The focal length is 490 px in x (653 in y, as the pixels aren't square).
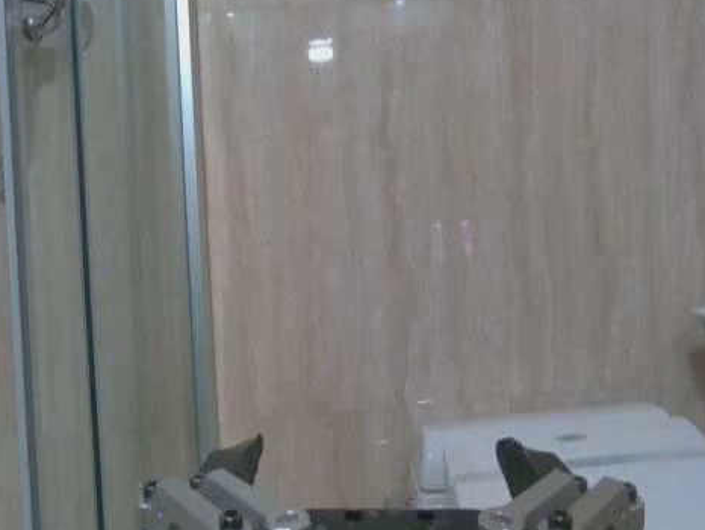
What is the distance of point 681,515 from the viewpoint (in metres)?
0.589

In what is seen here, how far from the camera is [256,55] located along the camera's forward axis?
3.091ft

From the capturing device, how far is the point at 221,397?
891 mm

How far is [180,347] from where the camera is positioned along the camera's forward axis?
0.822m

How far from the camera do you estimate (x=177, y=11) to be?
2.933 feet

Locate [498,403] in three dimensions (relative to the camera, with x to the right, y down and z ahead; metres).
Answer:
(0.277, 0.199, 0.924)

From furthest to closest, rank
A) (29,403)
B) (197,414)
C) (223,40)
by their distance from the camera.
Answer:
(223,40) > (197,414) > (29,403)

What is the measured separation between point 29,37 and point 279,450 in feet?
1.976

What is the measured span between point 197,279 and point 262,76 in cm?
31.4

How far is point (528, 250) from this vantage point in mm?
947

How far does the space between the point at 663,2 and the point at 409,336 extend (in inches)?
27.99

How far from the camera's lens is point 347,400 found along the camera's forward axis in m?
0.901

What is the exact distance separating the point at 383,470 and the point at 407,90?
0.543m

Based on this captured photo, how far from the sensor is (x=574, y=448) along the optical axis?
2.231 ft

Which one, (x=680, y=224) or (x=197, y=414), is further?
(x=680, y=224)

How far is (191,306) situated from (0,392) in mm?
392

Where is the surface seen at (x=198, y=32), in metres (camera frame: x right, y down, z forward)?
(-0.292, -0.327, 0.939)

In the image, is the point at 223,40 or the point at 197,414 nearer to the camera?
the point at 197,414

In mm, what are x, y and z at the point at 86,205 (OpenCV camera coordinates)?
(-292, -49, 540)

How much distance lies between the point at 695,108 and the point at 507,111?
1.248 feet

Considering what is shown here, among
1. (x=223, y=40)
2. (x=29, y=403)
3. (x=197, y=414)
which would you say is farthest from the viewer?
(x=223, y=40)

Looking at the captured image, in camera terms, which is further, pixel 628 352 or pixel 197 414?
pixel 628 352

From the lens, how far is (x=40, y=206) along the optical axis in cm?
49.5
